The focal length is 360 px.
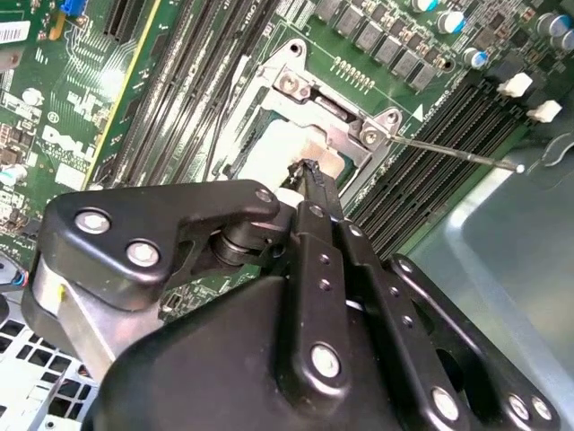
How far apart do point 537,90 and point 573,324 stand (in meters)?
0.10

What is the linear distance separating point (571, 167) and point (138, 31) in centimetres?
19.9

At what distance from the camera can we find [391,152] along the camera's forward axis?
0.599ft

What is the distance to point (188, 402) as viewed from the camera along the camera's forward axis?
0.172 ft

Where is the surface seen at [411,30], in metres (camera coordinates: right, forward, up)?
(0.055, 0.154, 0.079)

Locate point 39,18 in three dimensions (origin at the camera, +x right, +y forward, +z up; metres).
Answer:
(-0.091, 0.130, 0.072)

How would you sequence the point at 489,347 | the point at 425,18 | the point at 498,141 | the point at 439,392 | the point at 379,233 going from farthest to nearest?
the point at 379,233 > the point at 498,141 > the point at 425,18 > the point at 489,347 > the point at 439,392

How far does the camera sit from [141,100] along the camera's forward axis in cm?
16.2

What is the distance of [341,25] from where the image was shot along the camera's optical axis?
14.7 centimetres

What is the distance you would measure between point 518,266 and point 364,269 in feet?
0.31

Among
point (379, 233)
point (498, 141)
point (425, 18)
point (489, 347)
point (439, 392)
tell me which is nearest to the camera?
point (439, 392)

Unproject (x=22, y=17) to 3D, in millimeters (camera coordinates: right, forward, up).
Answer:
(-90, 121, 67)

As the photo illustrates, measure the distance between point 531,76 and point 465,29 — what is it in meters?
0.04

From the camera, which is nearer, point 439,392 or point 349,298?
point 439,392

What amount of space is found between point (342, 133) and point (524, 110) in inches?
3.24

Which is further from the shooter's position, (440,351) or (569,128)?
(569,128)

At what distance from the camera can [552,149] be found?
6.42 inches

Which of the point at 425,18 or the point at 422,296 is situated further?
the point at 425,18

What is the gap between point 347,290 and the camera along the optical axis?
10.6cm

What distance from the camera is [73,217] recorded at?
69 mm

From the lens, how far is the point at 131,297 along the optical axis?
0.221 ft

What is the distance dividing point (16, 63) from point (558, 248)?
0.23 m

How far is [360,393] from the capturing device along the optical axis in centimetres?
6.8
